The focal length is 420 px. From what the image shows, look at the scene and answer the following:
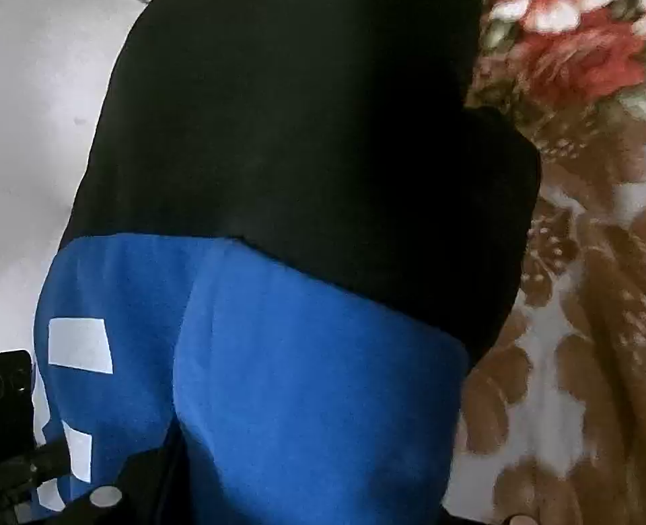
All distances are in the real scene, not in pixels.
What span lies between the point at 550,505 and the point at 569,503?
14mm

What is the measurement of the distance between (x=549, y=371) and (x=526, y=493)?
80 mm

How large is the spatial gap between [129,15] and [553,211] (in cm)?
74.4

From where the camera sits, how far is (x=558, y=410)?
0.229m

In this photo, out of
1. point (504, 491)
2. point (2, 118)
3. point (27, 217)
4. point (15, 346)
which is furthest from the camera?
point (27, 217)

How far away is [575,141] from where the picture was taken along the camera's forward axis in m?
0.284

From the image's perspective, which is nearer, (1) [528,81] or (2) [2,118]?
(1) [528,81]

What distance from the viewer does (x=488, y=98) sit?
1.195ft

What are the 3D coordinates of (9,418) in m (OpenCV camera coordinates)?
(-0.229, 0.110, 0.224)

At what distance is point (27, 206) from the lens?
1.133 meters

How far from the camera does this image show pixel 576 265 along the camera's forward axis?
0.257 metres

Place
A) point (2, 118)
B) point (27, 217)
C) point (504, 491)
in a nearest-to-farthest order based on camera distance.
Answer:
point (504, 491)
point (2, 118)
point (27, 217)

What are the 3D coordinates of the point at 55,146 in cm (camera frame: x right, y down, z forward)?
(-69.6, -34.1, 91.6)

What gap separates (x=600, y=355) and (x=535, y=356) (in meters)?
0.048

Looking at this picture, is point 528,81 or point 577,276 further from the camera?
point 528,81

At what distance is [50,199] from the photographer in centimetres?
112.6

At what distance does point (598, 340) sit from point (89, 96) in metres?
0.991

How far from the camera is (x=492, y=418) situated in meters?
0.251

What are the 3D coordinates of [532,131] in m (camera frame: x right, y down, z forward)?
(0.187, -0.119, 0.320)

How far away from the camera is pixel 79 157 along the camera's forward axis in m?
0.966

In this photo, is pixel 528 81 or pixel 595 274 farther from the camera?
pixel 528 81

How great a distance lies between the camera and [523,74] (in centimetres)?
33.8

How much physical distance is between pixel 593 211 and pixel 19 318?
1370 mm
